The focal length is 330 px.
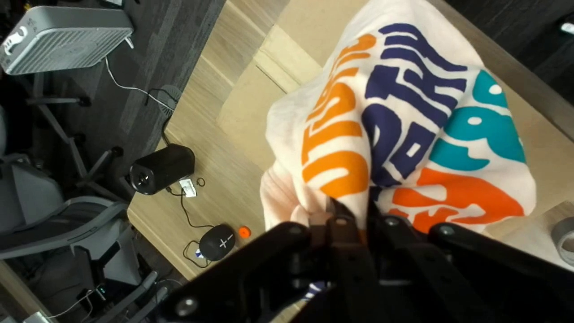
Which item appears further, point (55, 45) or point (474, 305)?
point (55, 45)

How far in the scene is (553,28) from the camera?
1.12m

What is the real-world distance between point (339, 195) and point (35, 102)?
9.449 ft

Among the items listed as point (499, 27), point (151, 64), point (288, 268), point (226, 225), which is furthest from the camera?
point (151, 64)

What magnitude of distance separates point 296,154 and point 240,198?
887mm

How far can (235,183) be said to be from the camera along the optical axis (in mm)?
1013

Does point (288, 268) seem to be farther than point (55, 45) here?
No

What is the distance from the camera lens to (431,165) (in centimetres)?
15.8

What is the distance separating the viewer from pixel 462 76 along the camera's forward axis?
169 millimetres

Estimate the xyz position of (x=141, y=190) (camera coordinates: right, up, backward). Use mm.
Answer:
(-432, -80, -963)

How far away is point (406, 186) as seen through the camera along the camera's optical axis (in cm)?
15.6

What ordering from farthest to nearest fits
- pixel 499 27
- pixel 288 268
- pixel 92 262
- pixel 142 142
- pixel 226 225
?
1. pixel 142 142
2. pixel 92 262
3. pixel 499 27
4. pixel 226 225
5. pixel 288 268

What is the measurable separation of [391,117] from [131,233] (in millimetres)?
1977

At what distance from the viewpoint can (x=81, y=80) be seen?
2309mm

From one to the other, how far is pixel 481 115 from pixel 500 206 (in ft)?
0.15

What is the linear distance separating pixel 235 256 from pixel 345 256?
0.03 meters

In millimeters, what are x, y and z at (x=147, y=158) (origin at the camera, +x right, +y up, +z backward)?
(-410, 14, -959)

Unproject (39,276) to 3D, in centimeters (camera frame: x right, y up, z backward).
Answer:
(-198.3, -90.1, -262.0)

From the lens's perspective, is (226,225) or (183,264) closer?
(226,225)

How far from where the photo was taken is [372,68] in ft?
0.52

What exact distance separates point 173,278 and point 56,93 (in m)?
1.69

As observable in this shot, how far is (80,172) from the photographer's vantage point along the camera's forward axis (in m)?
2.45

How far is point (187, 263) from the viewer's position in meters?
1.26
